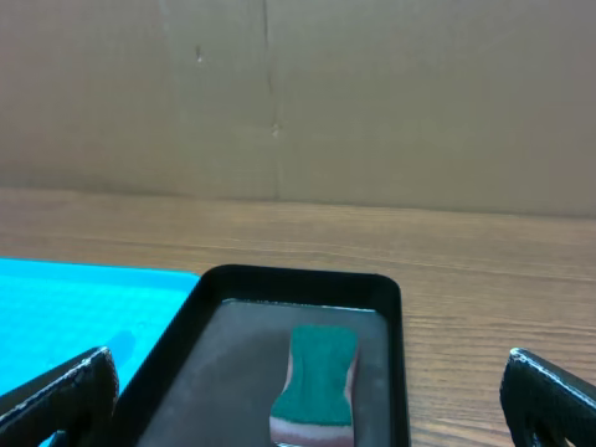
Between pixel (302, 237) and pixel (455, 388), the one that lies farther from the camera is pixel (302, 237).
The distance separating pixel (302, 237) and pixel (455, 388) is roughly eleven inches.
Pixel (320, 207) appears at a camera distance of twenty-four inches.
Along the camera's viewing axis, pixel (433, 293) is sixteen inches out.
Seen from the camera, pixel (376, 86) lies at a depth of twenty-one inches.
